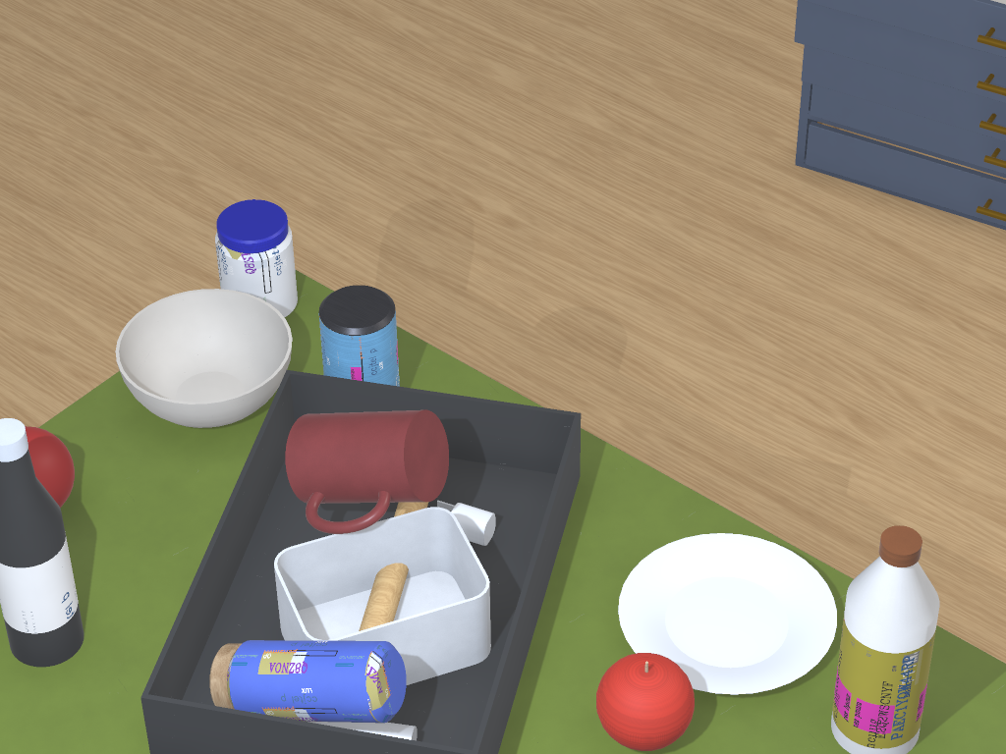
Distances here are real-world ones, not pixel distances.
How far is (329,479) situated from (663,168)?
2.115m

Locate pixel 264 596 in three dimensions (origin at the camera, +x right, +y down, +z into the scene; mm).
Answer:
(-196, 181, 2001)

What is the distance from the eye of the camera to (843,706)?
6.079ft

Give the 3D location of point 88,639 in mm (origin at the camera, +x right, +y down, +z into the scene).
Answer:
(-336, 213, 1971)

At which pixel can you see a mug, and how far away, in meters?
(365, 462), 1.939 meters

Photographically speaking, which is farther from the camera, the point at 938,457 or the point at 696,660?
the point at 938,457

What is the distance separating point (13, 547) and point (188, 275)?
1.964 meters

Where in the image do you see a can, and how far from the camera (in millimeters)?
(360, 335), 2070 millimeters

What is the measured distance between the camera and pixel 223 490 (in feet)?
6.886

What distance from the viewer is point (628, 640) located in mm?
1943

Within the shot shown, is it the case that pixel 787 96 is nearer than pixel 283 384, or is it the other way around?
pixel 283 384

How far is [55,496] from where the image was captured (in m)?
2.039

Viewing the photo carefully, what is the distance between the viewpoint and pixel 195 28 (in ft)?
14.146

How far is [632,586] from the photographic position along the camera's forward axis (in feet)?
6.523

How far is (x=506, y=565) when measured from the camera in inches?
79.71

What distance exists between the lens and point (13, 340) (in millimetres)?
3686

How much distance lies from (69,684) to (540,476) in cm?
44.3

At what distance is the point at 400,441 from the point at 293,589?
0.155 metres

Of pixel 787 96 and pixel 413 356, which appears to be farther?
pixel 787 96
